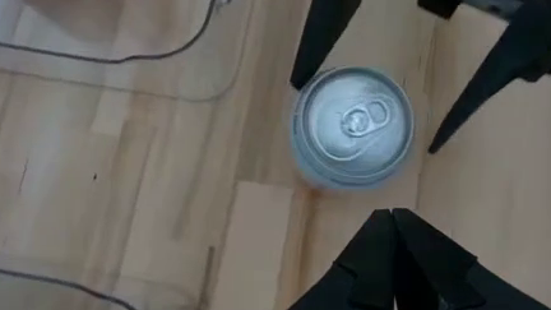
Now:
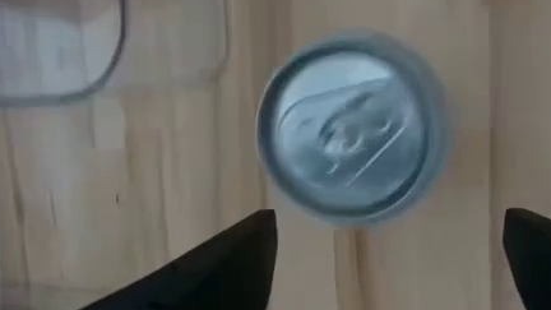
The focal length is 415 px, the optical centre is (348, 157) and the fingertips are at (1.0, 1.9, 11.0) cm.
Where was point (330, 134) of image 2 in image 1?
[351, 118]
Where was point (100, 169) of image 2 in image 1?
[88, 148]
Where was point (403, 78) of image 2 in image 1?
[399, 99]
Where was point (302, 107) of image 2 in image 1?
[334, 100]
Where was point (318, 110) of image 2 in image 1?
[345, 103]
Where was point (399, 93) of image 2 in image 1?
[395, 108]
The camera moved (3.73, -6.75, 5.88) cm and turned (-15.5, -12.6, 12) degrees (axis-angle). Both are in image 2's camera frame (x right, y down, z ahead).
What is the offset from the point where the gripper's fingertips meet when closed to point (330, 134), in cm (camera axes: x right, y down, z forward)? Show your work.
Same point in image 1: (351, 118)
Lens distortion: small
With the camera's turn undone = (351, 118) rotated by (15.5, 12.6, -12) degrees = (425, -13)
Disparity in y = -13 − 134 = -147 px
Pixels from centre = -13 − 157 = -170 px
Depth = (focal length × move down − pixels from centre × move ahead) ÷ disparity = (415 × (-6.75) − (-170) × 5.88) ÷ (-147) = (-2801.25 − (-999.6)) ÷ (-147) = -1801.65 ÷ (-147) = 12.3 cm
Right of the camera = (x − centre x) × depth ÷ focal length = (330 − 348) × 12.3 ÷ 415 = -0.5 cm
Down from the camera = (y − centre y) × depth ÷ focal length = (134 − 157) × 12.3 ÷ 415 = -0.7 cm
Offset = (right, down, depth) − fingertips = (-0.5, -0.7, 12.3) − (1.0, 1.9, 11.0) = (-1.5, -2.6, 1.3) cm
If I closed now, would that point be between the fingertips? no
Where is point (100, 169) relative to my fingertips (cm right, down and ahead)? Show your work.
Same point in image 1: (88, 148)
Lens distortion: small
With the camera's turn undone = (88, 148) rotated by (15.5, 12.6, -12) degrees = (189, 82)
Disparity in x = 189 − 100 = 89 px
Pixels from centre = 189 − 348 = -159 px
Depth = (focal length × move right − pixels from centre × move ahead) ÷ disparity = (415 × 3.73 − (-159) × 5.88) ÷ 89 = (1547.95 − (-934.92)) ÷ 89 = 2482.87 ÷ 89 = 27.9 cm
Right of the camera ≈ -16.9 cm
Down from the camera ≈ 0.8 cm
Offset = (right, down, depth) − fingertips = (-16.9, 0.8, 27.9) − (1.0, 1.9, 11.0) = (-17.9, -1.1, 16.9) cm
If I closed now, would that point be between the fingertips? no
